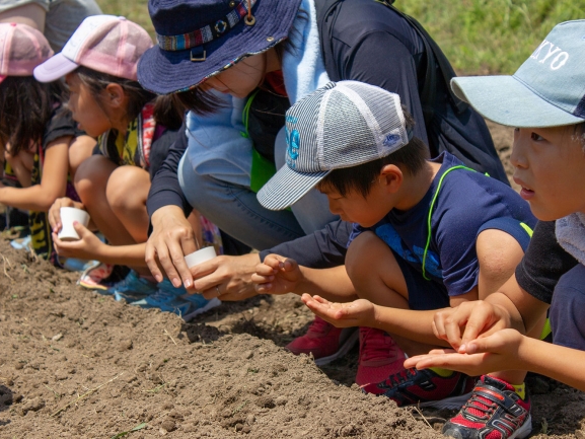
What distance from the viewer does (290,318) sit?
327 cm

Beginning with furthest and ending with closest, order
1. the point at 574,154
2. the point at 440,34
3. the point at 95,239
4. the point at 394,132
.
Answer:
the point at 440,34
the point at 95,239
the point at 394,132
the point at 574,154

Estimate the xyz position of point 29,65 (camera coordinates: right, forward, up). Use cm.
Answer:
(-137, 394, 80)

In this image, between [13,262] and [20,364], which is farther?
[13,262]

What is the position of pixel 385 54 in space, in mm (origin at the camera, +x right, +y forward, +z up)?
(305, 2462, 540)

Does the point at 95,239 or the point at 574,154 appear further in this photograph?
the point at 95,239

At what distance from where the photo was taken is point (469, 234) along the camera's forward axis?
220cm

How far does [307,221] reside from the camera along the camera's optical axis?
2857mm

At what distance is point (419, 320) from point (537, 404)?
507mm

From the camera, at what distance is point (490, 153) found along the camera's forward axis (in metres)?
2.64

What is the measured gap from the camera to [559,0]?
17.3 ft

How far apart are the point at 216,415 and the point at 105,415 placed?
353 millimetres

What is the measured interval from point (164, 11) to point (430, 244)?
1.15m

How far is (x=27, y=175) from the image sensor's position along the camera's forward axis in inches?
163

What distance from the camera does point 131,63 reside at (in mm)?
3459

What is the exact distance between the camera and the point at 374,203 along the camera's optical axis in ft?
7.50

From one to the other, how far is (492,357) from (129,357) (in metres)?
1.52

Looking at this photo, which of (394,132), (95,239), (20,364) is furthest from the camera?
(95,239)

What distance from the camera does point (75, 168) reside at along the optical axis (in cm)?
384

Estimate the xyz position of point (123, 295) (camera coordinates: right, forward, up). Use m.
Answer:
(-0.81, 3.60, -0.36)

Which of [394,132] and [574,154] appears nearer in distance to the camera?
[574,154]

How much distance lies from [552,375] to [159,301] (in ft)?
6.76

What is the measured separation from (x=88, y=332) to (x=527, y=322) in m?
1.81
